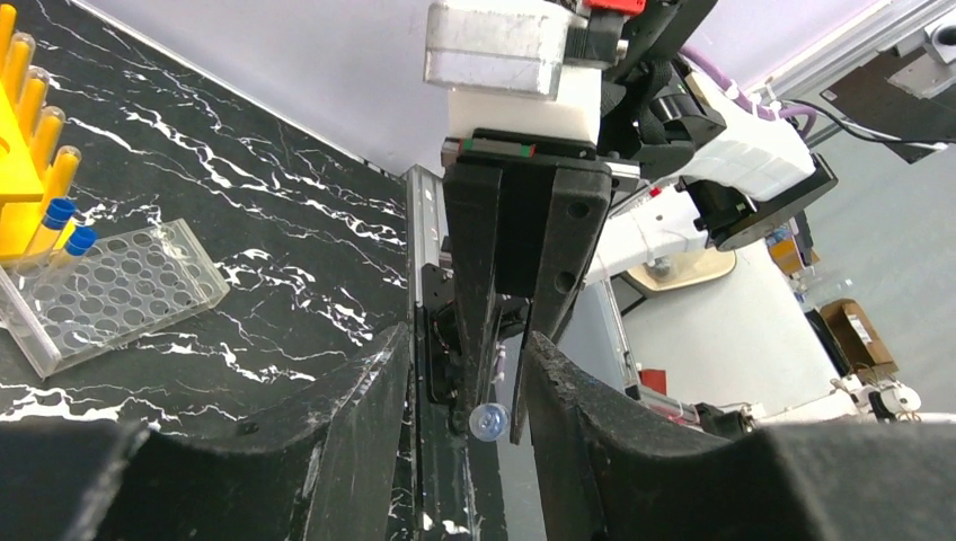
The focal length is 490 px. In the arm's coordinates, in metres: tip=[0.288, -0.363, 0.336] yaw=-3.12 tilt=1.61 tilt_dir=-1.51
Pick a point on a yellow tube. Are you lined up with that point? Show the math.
Yellow tube: pixel (44, 140)
Spot straight below the gripper: (129, 538)
Offset right in the picture ≈ -0.172 m
Offset up in the picture ≈ 0.205 m
Picture right, in the arm's axes = (cos(yaw), sin(yaw)) = (cos(-3.12), sin(-3.12)) = (-1.000, -0.022)
Picture up, in the arm's axes = (-sin(yaw), cos(yaw)) = (0.022, -1.000)
Move = offset right * picture right + offset up * picture up = -0.172 * (-1.000, -0.022) + 0.205 * (0.022, -1.000) = (0.177, -0.201) m
Goal = tip + move = (0.288, -0.363) + (0.177, -0.201) = (0.465, -0.564) m
Distance to move = sqrt(0.177^2 + (-0.201)^2) = 0.268 m
Lined up (within 0.02 m)? 0.268 >= 0.02, so no
